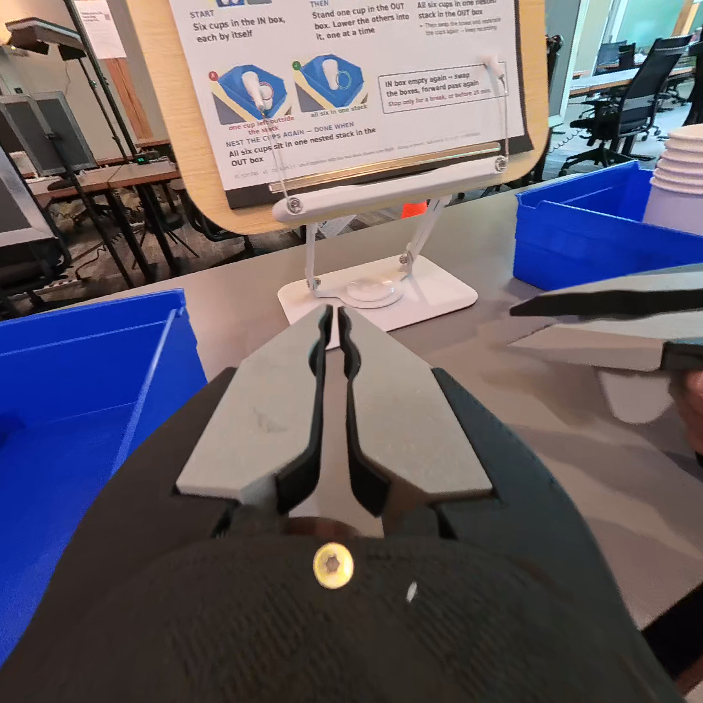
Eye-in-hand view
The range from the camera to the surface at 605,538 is 201 millimeters.
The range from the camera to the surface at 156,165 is 1966 millimeters.
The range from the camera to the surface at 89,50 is 2385 millimeters.
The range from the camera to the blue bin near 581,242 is 335 millimeters.
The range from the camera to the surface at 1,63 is 4273 millimeters.
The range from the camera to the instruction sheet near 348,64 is 251 millimeters.
